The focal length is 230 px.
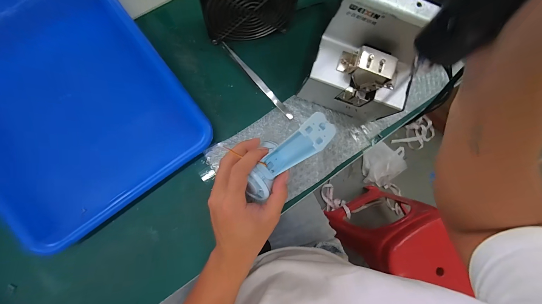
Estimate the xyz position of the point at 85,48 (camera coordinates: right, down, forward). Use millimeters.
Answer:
(-297, -167, 370)

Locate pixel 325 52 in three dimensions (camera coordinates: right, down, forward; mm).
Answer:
(64, -118, 271)

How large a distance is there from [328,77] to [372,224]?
1.058m

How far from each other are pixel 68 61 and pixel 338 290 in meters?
0.515

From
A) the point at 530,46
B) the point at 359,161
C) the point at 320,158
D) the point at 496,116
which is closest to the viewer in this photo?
the point at 530,46

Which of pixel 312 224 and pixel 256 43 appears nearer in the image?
pixel 256 43

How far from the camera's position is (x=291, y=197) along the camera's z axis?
1.069 feet

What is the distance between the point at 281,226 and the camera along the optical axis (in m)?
0.462

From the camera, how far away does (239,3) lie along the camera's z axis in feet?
0.886

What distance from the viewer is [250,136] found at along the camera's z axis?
0.328m

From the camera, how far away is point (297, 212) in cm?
48.0

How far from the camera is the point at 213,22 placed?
0.288 metres

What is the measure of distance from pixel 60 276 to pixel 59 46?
33.1 centimetres

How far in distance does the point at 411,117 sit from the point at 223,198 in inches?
12.35

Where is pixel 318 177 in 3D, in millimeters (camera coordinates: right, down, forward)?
(68, 36, 330)

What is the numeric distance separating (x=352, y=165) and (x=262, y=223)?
0.950 meters

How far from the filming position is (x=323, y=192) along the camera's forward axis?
106.9 centimetres

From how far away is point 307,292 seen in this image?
29.8cm

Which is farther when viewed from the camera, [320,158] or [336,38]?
[320,158]

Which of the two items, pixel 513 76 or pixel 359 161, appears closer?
pixel 513 76

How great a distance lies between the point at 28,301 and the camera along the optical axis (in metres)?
0.286

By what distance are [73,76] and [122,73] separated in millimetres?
67

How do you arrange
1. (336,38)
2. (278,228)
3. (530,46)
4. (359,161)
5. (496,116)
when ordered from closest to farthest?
1. (530,46)
2. (496,116)
3. (336,38)
4. (278,228)
5. (359,161)
